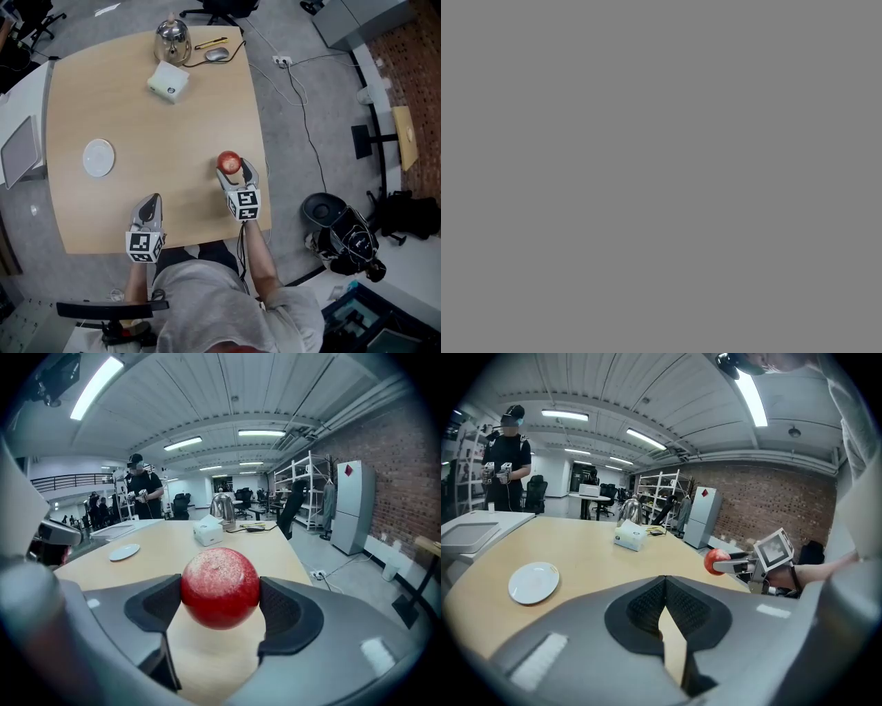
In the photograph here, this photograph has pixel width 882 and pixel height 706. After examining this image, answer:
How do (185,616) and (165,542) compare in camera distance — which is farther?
(165,542)

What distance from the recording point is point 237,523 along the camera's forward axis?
0.685m

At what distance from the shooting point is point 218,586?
6.3cm

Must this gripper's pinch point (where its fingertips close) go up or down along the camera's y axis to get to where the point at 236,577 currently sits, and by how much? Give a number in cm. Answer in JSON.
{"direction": "up", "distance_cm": 1.8}

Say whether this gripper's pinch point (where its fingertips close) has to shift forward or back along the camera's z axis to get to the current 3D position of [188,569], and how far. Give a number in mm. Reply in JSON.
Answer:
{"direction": "back", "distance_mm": 23}

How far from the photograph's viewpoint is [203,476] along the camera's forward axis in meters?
4.734

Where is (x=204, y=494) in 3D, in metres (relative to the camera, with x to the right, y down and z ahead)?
(-0.818, -1.478, 4.906)

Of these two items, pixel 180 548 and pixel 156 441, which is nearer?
pixel 180 548

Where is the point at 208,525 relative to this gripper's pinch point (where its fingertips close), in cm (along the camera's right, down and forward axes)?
(-4.5, -5.1, 31.2)

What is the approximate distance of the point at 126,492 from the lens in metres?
2.157

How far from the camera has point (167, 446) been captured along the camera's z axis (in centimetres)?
231.6

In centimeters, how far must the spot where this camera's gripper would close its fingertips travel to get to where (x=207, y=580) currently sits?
4.1

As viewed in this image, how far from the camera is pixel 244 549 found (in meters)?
0.372

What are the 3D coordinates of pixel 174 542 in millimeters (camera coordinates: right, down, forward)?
(-225, 84, 468)

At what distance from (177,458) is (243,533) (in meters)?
4.957

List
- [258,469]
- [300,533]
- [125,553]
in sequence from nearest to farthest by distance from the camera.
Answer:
1. [125,553]
2. [300,533]
3. [258,469]

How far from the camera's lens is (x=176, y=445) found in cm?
235.7

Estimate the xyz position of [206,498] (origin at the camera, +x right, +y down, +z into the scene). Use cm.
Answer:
(-71.8, -130.9, 492.6)

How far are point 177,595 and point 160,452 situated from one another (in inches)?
186.39

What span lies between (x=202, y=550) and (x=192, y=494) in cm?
506.5

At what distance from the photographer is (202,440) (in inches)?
113.24

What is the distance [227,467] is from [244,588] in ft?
17.548

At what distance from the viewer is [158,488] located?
123.2 cm

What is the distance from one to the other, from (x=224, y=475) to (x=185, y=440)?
2.748 metres

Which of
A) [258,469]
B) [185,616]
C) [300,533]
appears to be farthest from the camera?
[258,469]

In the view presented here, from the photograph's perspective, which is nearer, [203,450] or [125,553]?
[125,553]

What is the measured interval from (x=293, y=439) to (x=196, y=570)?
387.9 centimetres
